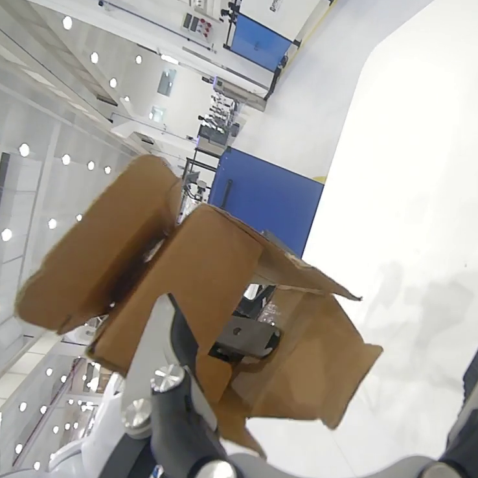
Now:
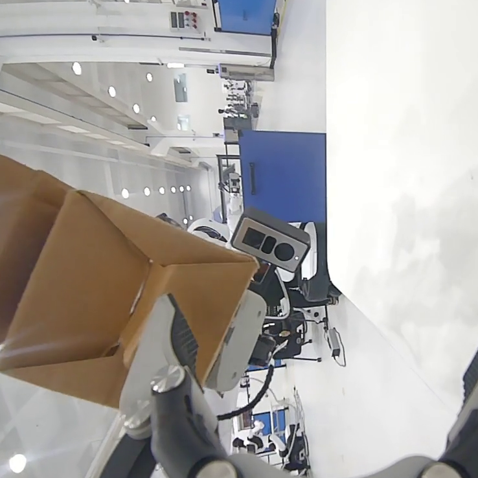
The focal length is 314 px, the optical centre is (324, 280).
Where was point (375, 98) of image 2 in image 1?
[384, 173]
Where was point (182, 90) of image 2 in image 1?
[168, 84]
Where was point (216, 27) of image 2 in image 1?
[226, 44]
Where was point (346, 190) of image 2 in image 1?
[330, 239]
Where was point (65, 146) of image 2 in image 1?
[23, 91]
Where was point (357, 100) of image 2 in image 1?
[365, 168]
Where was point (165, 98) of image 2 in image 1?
[147, 84]
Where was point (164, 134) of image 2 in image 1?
[133, 117]
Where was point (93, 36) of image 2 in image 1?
[100, 2]
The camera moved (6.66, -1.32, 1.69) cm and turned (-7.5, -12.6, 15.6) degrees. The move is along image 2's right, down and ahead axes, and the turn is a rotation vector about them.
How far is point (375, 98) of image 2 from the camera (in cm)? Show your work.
In image 1: (384, 173)
Lens distortion: small
Without the rotation = (384, 173) rotated by (7.5, 12.6, -15.6) degrees = (423, 93)
Parallax in x = 423 - 375 = 48 px
Pixels from centre = 423 - 324 = 99 px
Depth = (focal length * move right - pixels from centre * move ahead) / parallax = (314 * 6.66 - 99 * 1.69) / 48 = (2091.24 - 167.31) / 48 = 1923.93 / 48 = 40.1 cm
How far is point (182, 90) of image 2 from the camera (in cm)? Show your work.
In image 1: (168, 84)
Lens distortion: too large to triangulate
Depth ~ 585.1 cm
